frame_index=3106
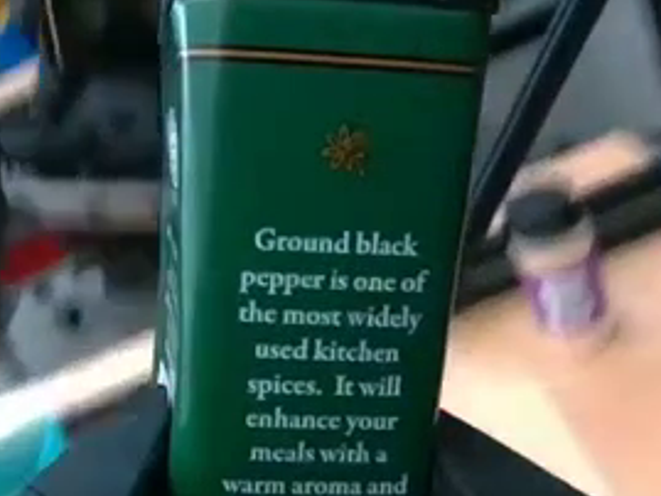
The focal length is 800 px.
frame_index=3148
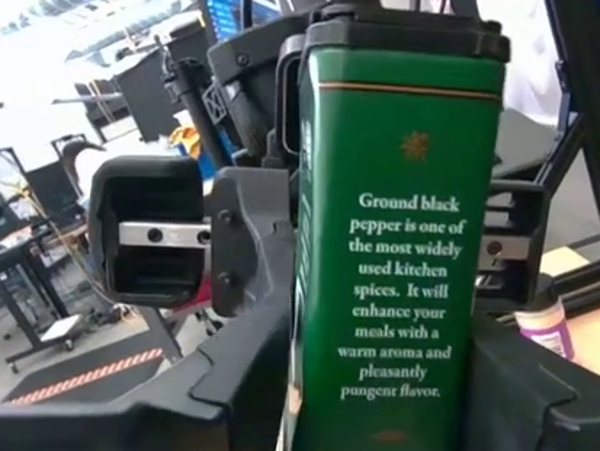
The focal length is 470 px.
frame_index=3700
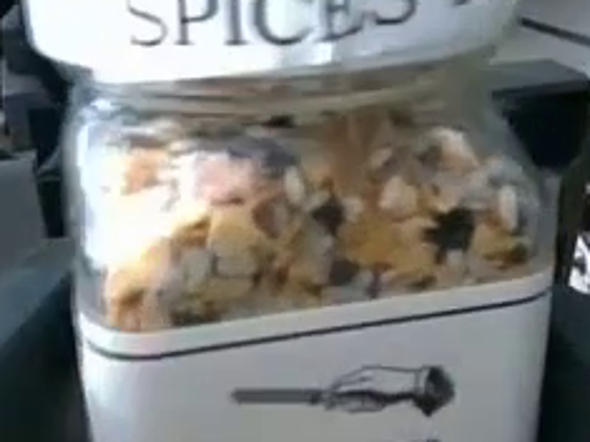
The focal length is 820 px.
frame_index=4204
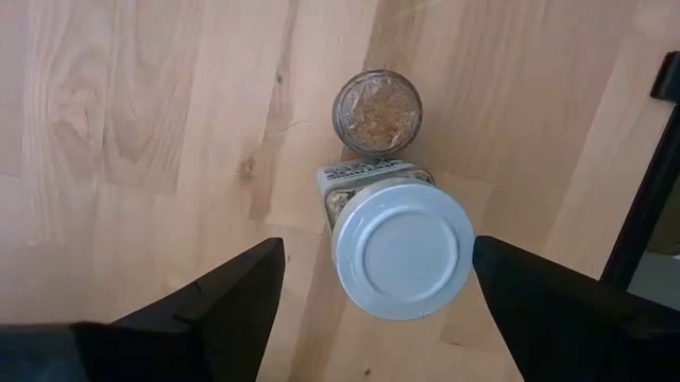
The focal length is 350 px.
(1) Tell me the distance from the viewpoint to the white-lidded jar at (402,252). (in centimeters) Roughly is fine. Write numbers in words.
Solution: ten centimetres
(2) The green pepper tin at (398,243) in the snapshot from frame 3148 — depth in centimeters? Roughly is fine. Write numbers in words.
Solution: eight centimetres
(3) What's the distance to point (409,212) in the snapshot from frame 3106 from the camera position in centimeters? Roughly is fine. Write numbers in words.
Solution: eight centimetres
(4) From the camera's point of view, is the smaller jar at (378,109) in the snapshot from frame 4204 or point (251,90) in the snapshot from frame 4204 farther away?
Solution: point (251,90) in the snapshot from frame 4204
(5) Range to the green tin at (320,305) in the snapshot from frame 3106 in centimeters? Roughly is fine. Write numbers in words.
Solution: eight centimetres
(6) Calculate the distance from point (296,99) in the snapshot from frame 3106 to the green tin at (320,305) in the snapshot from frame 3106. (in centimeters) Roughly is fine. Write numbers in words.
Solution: two centimetres
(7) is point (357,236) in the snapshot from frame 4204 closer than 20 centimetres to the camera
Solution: yes
